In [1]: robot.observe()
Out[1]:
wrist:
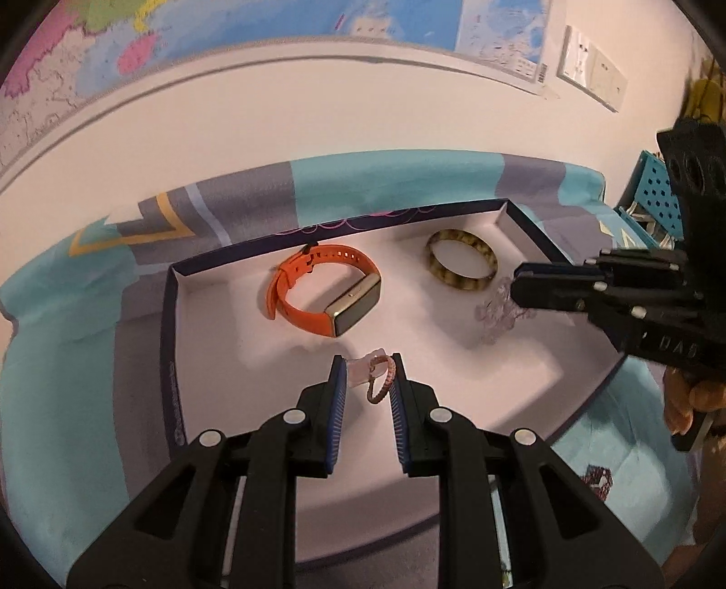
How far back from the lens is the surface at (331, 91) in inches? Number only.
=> 7.4
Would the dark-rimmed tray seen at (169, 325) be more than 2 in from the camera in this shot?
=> yep
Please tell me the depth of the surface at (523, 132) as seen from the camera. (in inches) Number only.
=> 11.0
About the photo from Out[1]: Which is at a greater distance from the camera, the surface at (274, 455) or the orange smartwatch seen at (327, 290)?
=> orange smartwatch seen at (327, 290)
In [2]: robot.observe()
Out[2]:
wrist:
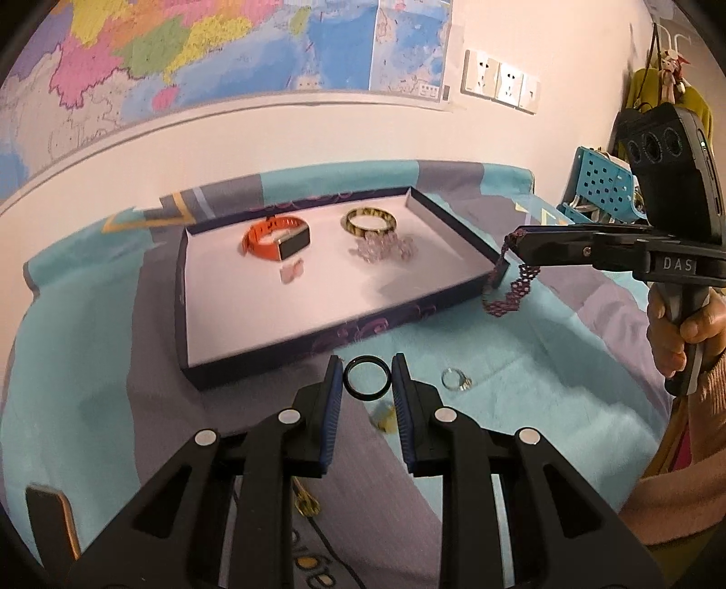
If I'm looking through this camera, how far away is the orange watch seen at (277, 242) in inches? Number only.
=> 9.9
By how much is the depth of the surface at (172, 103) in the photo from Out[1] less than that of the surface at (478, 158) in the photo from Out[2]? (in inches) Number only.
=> 13.8
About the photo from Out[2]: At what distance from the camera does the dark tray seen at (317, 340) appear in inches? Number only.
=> 7.2
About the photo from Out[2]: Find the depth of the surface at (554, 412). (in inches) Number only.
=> 6.7
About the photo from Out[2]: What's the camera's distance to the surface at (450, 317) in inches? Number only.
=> 9.3
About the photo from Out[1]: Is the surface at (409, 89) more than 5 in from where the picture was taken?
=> yep
